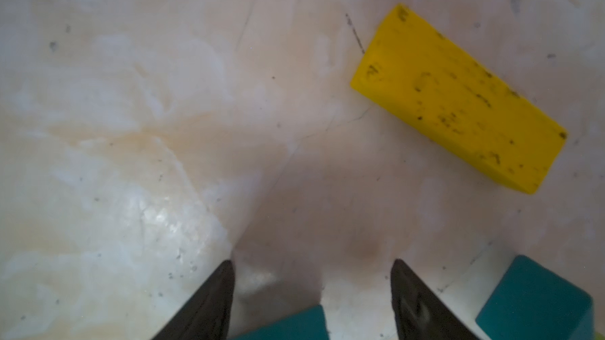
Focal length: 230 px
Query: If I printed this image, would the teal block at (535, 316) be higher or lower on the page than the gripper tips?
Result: lower
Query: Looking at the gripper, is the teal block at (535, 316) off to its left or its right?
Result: right
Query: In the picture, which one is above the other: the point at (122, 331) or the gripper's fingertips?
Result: the gripper's fingertips
